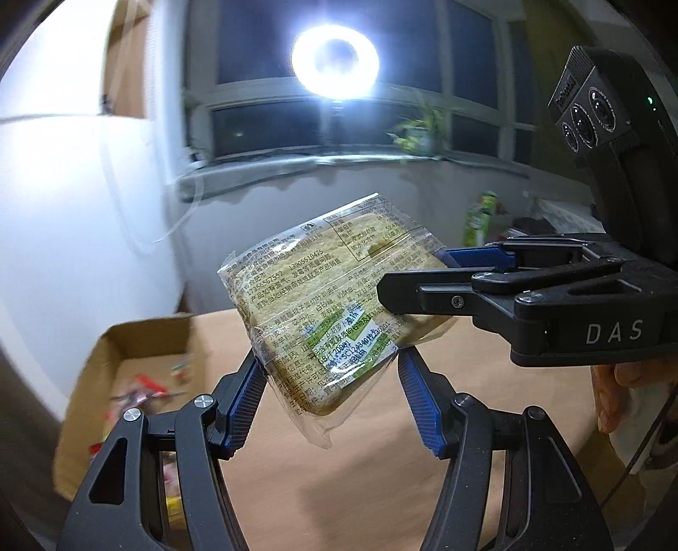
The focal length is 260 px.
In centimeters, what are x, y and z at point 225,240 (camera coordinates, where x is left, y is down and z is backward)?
(33.7, -13.1, -75.4)

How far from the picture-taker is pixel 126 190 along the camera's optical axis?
0.392m

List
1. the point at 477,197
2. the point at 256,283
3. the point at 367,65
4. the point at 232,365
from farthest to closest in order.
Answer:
the point at 477,197 > the point at 367,65 > the point at 232,365 > the point at 256,283

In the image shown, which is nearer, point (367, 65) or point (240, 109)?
point (367, 65)

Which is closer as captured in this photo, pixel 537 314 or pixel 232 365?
pixel 537 314

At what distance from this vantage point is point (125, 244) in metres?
0.392

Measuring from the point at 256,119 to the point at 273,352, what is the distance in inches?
60.25

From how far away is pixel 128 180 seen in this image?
0.397 meters

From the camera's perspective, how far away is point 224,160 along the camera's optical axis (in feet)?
4.082

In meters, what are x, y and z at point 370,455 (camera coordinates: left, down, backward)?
(-0.035, 0.167, -0.211)

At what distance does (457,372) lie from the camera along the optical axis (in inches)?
11.52

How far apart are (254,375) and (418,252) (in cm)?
10.3

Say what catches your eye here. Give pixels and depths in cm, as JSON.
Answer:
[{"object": "bread packet", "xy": [335, 314], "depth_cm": 11.2}, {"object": "cardboard box", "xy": [140, 360], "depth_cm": 29.9}]

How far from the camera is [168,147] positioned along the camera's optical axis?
0.608m

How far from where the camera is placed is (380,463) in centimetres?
20.3

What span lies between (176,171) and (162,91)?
0.949 feet

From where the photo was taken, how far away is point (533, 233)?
0.901 meters

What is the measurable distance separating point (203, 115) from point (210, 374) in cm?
140.8
